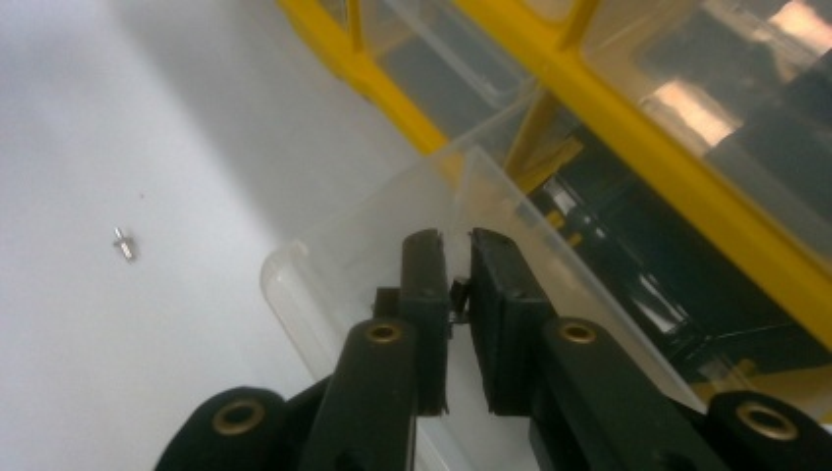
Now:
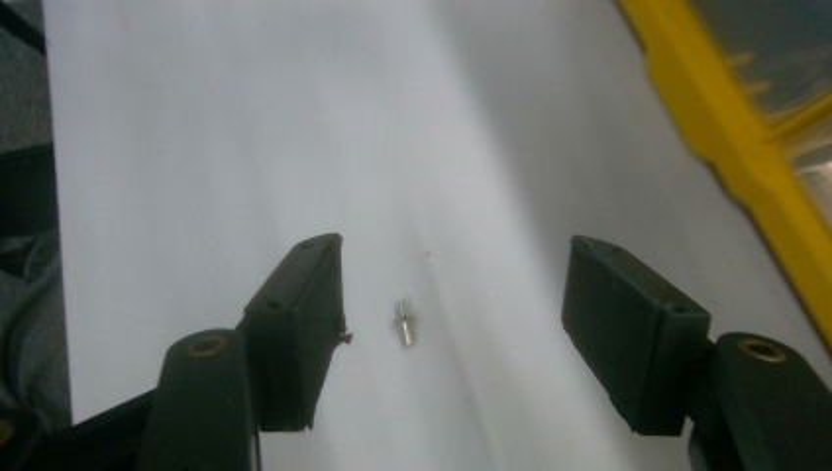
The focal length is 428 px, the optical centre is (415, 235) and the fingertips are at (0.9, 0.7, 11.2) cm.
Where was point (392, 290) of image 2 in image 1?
[114, 226]
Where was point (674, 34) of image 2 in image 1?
out of view
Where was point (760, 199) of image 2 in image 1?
[365, 89]
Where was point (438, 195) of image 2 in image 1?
[146, 155]
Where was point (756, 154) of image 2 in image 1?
[350, 60]
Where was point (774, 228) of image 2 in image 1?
[382, 106]
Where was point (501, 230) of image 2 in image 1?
[198, 166]
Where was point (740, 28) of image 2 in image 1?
out of view
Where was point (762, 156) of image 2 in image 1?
[356, 60]
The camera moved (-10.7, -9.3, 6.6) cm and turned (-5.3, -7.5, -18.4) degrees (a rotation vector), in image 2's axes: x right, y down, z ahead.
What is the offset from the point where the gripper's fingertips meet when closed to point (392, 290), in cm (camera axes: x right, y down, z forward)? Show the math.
In image 1: (114, 226)
Lens distortion: small
With the camera's turn undone = (114, 226) rotated by (5.3, 7.5, 18.4) degrees = (209, 108)
Parallax in x = 209 - 392 = -183 px
Pixels from centre = 209 - 415 = -206 px
Depth = (focal length * move right - pixels from centre * move ahead) / parallax = (428 * (-10.7) - (-206) * 6.6) / (-183) = (-4579.6 - (-1359.6)) / (-183) = -3220 / (-183) = 17.6 cm
Right of the camera = (x - centre x) * depth / focal length = (392 - 415) * 17.6 / 428 = -0.9 cm
Down from the camera = (y - centre y) * depth / focal length = (290 - 235) * 17.6 / 428 = 2.3 cm
From the fingertips = (right, down, depth) - fingertips = (-0.9, 2.3, 17.6) - (0.9, 0.7, 11.2) = (-1.8, 1.6, 6.4) cm
Between the fingers? no
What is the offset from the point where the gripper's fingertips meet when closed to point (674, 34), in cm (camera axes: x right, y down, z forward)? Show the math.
In image 1: out of view, so can't triangulate
Depth: about 19.0 cm
Right of the camera = (x - centre x) * depth / focal length = (674 - 415) * 19.0 / 428 = 11.5 cm
Down from the camera = (y - centre y) * depth / focal length = (34 - 235) * 19.0 / 428 = -8.9 cm
From the fingertips = (right, down, depth) - fingertips = (11.5, -8.9, 19.0) - (0.9, 0.7, 11.2) = (10.6, -9.6, 7.8) cm
Between the fingers? no
